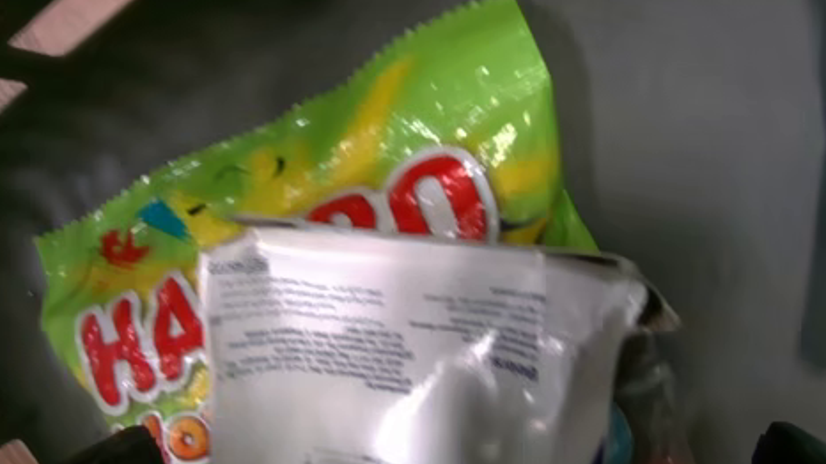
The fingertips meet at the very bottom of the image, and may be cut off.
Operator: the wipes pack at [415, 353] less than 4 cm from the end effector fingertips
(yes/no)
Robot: yes
